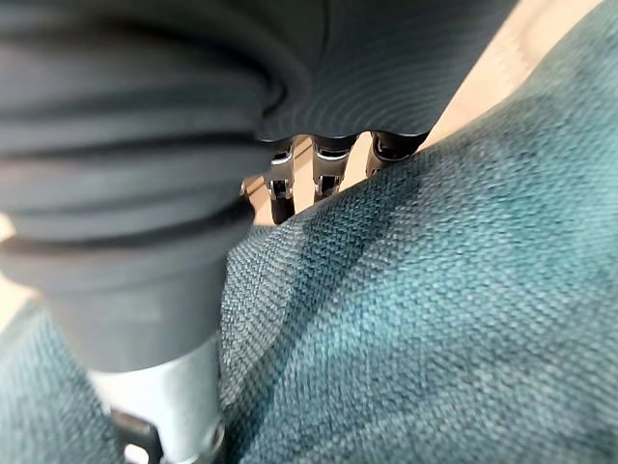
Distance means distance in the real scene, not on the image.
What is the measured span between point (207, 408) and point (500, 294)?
88 millimetres

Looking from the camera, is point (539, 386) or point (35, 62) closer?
point (35, 62)

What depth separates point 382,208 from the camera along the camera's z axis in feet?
0.371

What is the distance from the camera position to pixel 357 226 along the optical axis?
112mm

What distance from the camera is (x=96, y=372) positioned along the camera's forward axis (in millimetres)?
62

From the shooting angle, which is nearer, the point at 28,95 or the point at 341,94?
the point at 28,95

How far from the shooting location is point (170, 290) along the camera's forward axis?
56 mm

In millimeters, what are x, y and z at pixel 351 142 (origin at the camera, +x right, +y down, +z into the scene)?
(21, -44, 127)

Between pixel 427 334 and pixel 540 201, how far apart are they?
59mm

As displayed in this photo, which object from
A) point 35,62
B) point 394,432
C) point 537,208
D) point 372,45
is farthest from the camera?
point 537,208

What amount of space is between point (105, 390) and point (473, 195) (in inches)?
4.79

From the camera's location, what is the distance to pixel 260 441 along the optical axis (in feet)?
0.277

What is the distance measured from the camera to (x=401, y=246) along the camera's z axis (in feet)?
0.337

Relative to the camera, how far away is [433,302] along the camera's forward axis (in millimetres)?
91

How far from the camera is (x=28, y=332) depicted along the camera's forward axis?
0.104 meters

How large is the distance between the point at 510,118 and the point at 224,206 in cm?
12.4

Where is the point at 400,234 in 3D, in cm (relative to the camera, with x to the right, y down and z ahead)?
(3.5, -0.3, 10.5)

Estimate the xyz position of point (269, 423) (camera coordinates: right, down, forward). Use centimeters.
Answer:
(-0.9, 5.3, 8.6)

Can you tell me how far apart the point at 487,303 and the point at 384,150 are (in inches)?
2.95

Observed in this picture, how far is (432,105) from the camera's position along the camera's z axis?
0.261ft

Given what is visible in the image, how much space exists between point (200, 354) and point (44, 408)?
65 mm

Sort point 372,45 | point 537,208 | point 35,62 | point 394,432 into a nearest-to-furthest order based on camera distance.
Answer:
point 35,62
point 372,45
point 394,432
point 537,208
